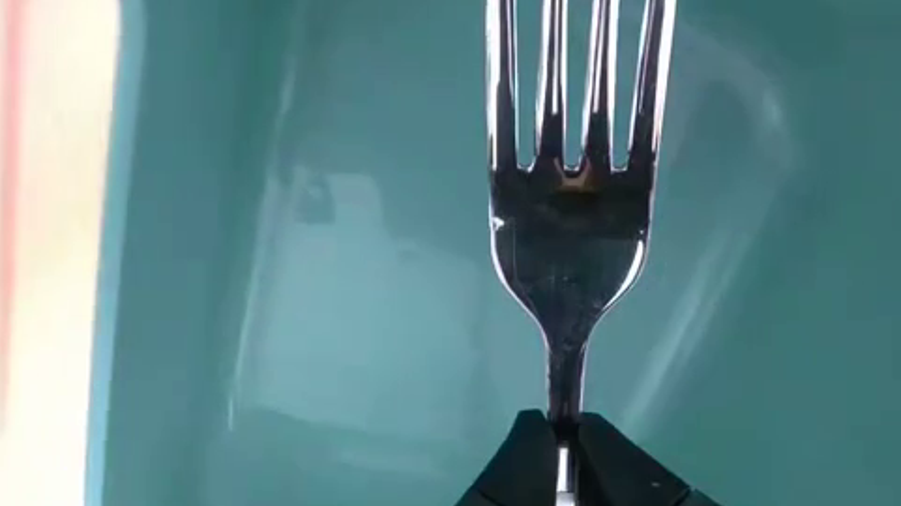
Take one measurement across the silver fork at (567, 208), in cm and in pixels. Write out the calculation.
Real size ≈ 2.4 cm
Opposite edges: (491, 208), (650, 208)
Size in pixels = 650 - 491 = 159 px
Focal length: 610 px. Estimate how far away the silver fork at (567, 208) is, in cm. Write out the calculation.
Depth = focal length * real size / size in pixels = 610 * 2.4 / 159 = 9.2 cm
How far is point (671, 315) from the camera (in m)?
0.165
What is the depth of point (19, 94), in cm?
12.1
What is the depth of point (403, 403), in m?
0.166
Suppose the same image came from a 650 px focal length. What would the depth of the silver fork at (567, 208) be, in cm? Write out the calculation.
Depth = focal length * real size / size in pixels = 650 * 2.4 / 159 = 9.8 cm
